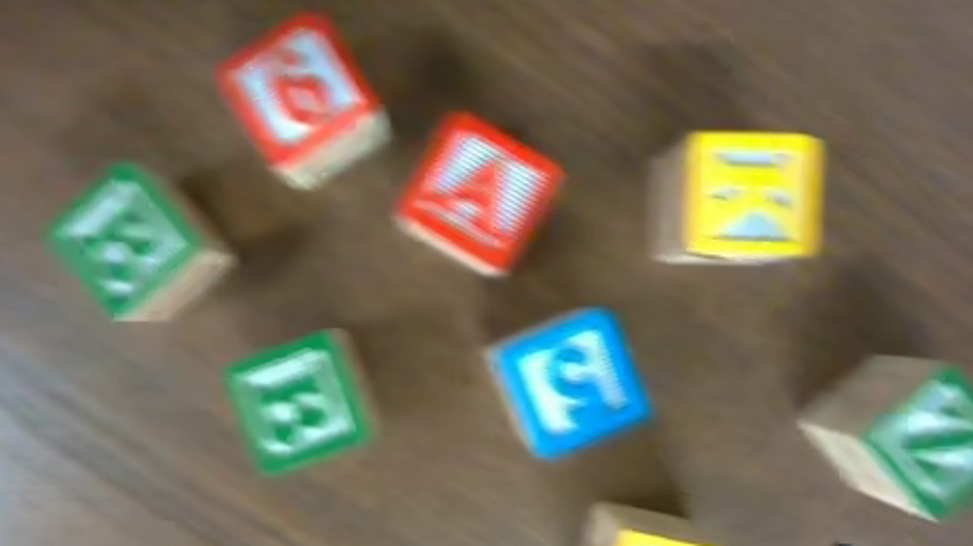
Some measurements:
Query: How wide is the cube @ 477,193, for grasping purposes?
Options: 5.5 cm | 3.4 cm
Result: 3.4 cm
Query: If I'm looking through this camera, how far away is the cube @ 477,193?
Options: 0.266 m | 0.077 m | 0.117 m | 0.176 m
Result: 0.176 m
